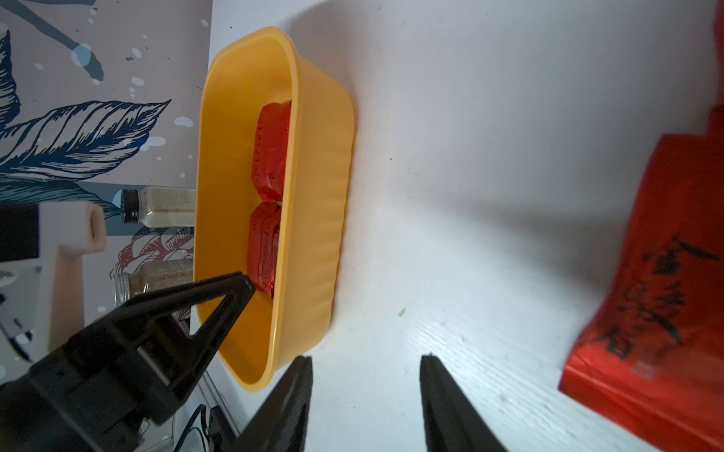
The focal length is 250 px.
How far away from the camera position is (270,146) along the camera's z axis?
0.24 metres

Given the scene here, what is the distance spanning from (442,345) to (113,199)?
21.44 inches

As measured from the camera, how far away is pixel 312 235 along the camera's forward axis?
0.18m

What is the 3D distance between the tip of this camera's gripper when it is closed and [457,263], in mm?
85

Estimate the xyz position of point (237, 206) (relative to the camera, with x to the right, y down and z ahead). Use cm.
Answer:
(-14.1, -1.8, 28.7)

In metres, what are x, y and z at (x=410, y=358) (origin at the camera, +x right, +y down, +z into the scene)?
(0.033, 0.087, 0.175)

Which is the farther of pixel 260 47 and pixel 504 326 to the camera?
pixel 260 47

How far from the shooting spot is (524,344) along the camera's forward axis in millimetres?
131

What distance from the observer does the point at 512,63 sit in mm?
132

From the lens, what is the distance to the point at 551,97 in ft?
0.40

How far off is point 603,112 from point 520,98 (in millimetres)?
34

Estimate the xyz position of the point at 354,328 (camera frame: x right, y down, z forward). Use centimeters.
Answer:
(-0.7, 8.0, 20.8)

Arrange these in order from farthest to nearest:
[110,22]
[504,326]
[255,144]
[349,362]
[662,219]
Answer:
[110,22]
[255,144]
[349,362]
[504,326]
[662,219]

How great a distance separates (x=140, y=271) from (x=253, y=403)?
0.23 metres

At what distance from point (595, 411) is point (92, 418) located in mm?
236

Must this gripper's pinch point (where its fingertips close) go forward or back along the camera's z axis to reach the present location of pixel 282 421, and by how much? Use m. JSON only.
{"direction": "back", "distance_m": 0.030}

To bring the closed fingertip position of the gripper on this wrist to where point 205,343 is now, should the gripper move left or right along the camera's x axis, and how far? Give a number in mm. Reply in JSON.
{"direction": "left", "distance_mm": 107}

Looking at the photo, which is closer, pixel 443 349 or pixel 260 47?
pixel 443 349

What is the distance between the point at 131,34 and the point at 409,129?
0.49 metres

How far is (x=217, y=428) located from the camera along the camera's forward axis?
0.38 metres

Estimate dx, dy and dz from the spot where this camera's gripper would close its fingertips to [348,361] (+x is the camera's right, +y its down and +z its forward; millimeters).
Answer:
(-12, 57, 118)

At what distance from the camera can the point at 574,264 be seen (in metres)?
0.12

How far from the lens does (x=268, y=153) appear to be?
0.806 ft

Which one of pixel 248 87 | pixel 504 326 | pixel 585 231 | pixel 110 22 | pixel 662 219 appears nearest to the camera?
pixel 662 219

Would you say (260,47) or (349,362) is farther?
(349,362)

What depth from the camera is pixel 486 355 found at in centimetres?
14.3

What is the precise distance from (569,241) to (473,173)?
2.16 inches
